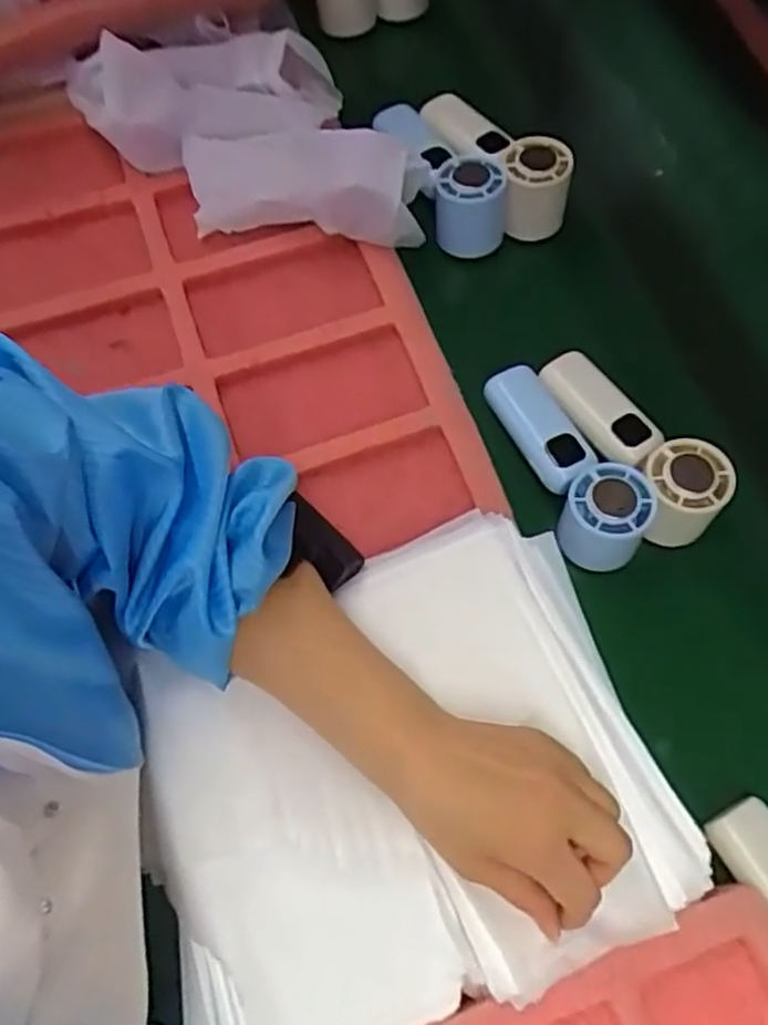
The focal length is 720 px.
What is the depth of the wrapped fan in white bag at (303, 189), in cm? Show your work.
Opposite edges: (189, 182), (404, 182)
Real size ≈ 16.2 cm
Size in the image = 404 - 189 = 215 px
Depth = focal length · real size / size in the image = 720 · 16.2 / 215 = 54.3 cm
